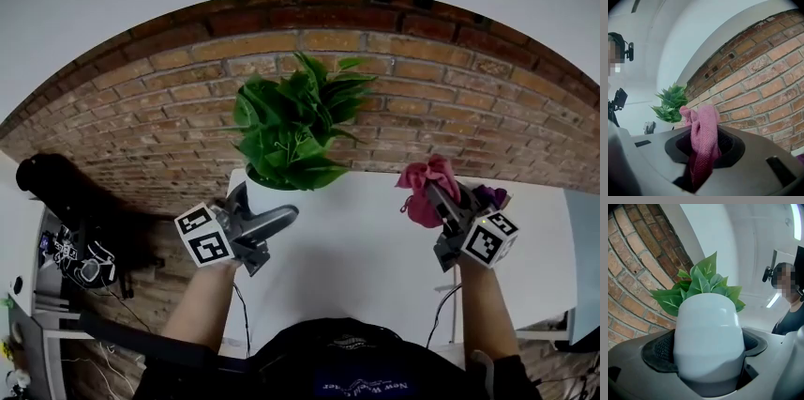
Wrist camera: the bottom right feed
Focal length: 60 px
Looking at the white flower pot at pixel 708,334 and the point at 680,278, the camera sits closer to the white flower pot at pixel 708,334.
The point at 725,308 sits 8 cm from the camera.
The distance between the camera and the point at 678,278 comes out to 30 cm.
The point at 668,276 is at a depth of 25 cm.
The point at 707,325 lies at roughly 6 cm from the camera.
From the camera's viewpoint, the closer of the point at 689,324 and the point at 715,249 is the point at 689,324.
